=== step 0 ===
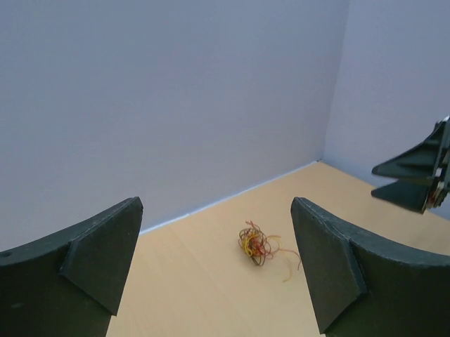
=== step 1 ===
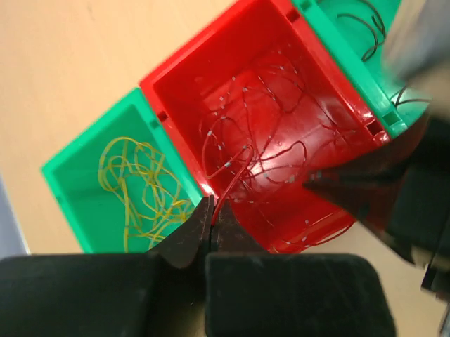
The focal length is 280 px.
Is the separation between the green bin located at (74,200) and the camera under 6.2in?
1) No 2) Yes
1
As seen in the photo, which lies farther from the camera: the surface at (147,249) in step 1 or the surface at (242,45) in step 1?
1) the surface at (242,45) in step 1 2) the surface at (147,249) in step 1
2
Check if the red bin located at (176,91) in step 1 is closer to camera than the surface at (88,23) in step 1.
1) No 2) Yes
2
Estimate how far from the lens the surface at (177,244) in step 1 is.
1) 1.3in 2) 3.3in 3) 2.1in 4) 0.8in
2
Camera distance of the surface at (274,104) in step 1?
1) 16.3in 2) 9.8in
2
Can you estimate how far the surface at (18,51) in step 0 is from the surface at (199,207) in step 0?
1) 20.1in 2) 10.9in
1
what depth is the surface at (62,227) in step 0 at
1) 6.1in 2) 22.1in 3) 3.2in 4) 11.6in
2
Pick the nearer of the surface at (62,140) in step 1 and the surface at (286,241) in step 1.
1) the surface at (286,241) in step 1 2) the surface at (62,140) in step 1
1
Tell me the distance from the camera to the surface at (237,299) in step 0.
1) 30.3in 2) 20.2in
2
